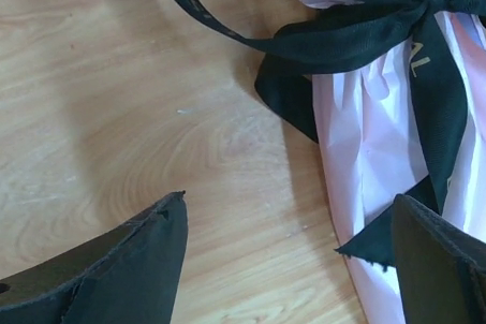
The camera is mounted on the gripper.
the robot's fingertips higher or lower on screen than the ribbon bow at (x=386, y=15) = Lower.
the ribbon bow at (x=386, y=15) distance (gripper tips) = 0.086 m.
